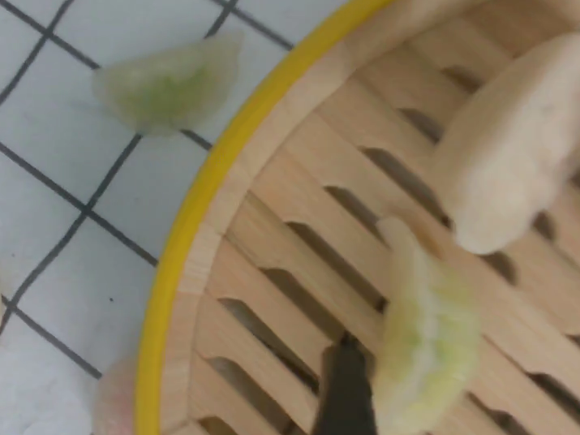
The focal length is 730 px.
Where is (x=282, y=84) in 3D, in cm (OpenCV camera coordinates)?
(-0.2, -3.0, 16.5)

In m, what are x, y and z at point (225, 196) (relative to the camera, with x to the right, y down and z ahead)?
(-0.016, -0.005, 0.182)

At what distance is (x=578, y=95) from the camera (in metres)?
0.175

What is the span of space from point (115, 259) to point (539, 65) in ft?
0.455

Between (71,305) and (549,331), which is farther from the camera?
(71,305)

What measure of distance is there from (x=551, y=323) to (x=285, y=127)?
0.267ft

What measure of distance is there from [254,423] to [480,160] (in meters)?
0.091

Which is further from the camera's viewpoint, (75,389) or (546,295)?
(75,389)

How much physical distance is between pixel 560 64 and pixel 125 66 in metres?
0.126

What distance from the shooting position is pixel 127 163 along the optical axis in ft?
0.785

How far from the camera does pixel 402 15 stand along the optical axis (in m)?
0.174

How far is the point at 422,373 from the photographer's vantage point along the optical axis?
18.1 centimetres

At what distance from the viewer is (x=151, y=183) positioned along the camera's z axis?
0.238 metres

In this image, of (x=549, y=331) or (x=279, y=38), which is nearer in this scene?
(x=549, y=331)

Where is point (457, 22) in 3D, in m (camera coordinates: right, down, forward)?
(0.042, -0.049, 0.190)

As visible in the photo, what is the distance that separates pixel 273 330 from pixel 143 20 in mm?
114

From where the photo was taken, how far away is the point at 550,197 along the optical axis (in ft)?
0.599

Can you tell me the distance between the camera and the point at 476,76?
189 millimetres

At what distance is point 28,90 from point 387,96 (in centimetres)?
12.7

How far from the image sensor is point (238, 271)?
0.202 metres

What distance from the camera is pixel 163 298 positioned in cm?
16.6
